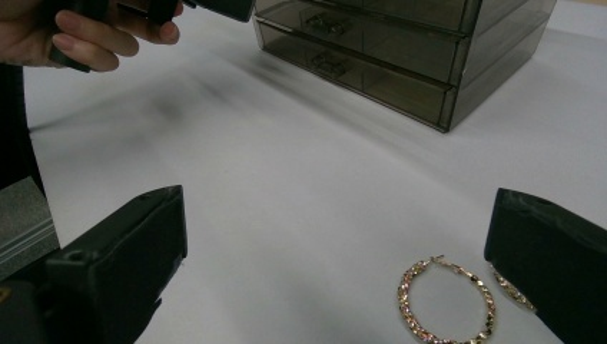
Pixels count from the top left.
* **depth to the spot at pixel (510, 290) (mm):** 148
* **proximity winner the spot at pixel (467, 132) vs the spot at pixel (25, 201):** spot at pixel (467, 132)
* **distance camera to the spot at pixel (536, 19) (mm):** 229
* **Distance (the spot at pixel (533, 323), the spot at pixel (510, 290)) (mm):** 15
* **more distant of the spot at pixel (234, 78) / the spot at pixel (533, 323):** spot at pixel (234, 78)
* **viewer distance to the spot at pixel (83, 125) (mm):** 311
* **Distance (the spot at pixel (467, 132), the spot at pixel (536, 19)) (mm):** 102
